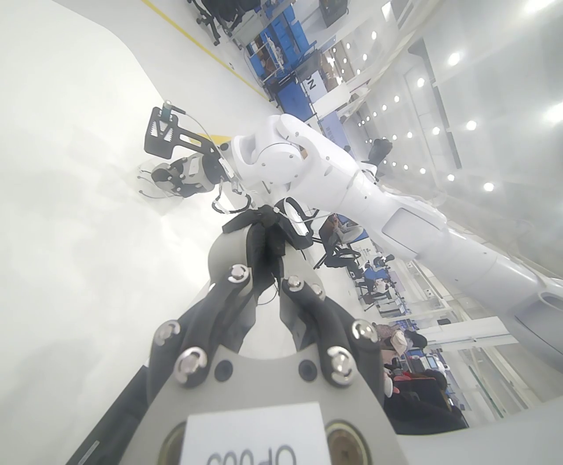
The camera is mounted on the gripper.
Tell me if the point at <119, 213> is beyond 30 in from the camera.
No.
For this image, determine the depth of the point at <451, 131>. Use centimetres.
Somewhere near 469 cm.
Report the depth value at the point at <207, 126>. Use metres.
Its depth is about 2.06 m.
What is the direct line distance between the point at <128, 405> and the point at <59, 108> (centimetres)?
Close to 44 cm.
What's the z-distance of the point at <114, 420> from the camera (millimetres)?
Close to 223 mm.
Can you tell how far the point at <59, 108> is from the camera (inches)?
The camera is 12 in from the point at <59, 108>.
